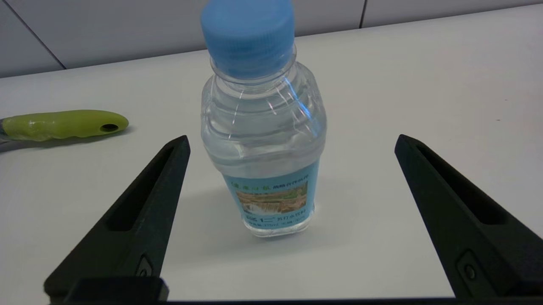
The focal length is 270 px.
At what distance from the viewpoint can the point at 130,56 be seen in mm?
365

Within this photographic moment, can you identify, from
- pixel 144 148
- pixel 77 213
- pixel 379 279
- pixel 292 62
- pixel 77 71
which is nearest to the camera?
pixel 292 62

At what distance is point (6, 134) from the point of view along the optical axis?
27.2 cm

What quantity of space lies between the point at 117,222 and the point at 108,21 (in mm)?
342

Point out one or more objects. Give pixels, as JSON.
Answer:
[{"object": "soda water", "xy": [262, 127]}]

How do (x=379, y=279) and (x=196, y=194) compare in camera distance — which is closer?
(x=379, y=279)

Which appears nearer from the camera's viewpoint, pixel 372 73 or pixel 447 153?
pixel 447 153

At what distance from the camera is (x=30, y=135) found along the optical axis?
10.75 inches

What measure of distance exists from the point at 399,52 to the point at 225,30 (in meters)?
0.320

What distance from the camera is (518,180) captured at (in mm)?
239

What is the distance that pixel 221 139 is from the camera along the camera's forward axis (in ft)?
0.391

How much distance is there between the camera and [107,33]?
0.336 metres

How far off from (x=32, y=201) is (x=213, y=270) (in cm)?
19.0

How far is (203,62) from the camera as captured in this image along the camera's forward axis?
0.351 meters

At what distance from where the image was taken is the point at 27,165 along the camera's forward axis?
0.277 meters

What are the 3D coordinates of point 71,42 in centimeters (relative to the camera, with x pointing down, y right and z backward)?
(-14.2, -25.6, -33.9)

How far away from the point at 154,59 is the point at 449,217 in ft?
1.244

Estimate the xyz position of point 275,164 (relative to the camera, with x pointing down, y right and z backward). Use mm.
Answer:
(4, 0, -123)
